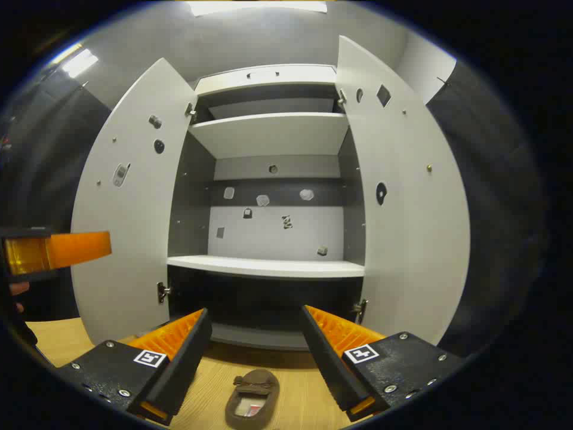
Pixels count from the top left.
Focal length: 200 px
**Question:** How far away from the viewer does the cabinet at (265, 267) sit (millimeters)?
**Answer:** 429 millimeters

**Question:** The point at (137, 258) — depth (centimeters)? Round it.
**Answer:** 30 centimeters

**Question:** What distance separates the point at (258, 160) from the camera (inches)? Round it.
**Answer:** 30 inches

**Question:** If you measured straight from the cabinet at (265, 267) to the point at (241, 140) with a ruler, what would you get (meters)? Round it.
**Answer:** 0.49 meters

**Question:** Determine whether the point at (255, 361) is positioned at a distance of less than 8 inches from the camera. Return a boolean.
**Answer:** False

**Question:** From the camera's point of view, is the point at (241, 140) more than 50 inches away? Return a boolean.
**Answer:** False

